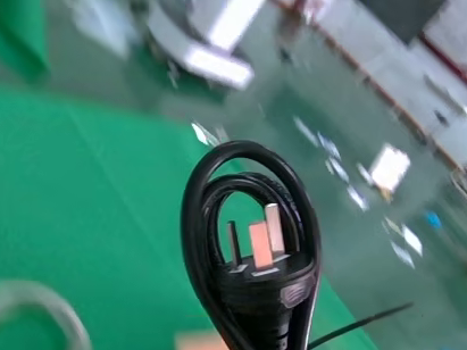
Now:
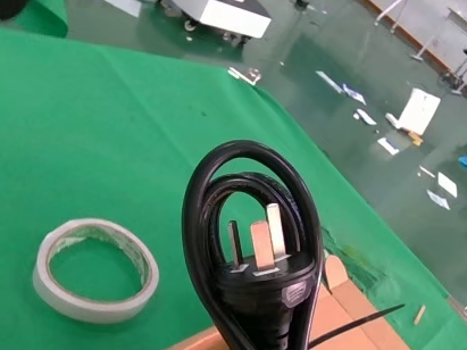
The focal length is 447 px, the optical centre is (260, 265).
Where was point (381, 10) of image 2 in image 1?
[360, 67]
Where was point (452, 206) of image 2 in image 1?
[416, 261]
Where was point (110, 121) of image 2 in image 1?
[63, 182]
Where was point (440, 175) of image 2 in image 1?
[406, 230]
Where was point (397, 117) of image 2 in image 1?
[369, 172]
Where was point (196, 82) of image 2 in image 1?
[159, 142]
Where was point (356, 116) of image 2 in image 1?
[329, 168]
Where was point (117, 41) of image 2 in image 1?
[100, 76]
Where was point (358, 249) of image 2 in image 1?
hidden
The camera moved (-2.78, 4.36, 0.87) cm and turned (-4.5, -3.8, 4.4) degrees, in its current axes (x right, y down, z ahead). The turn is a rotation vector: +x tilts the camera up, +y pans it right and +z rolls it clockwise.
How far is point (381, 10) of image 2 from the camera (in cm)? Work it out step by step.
Match in image 1: (360, 67)
Lens distortion: small
With the camera's turn undone = (360, 67) rotated by (4.5, 3.8, -4.4) degrees = (378, 11)
Shift in x = 378 - 381 = -3 px, too small to triangulate
Depth by eye ≈ 686.2 cm
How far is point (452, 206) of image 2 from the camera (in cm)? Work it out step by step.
Match in image 1: (416, 261)
Lens distortion: small
With the camera's turn undone = (416, 261) rotated by (4.5, 3.8, -4.4) degrees = (449, 212)
Shift in y = 212 - 206 = 6 px, too small to triangulate
Depth by eye ≈ 350.4 cm
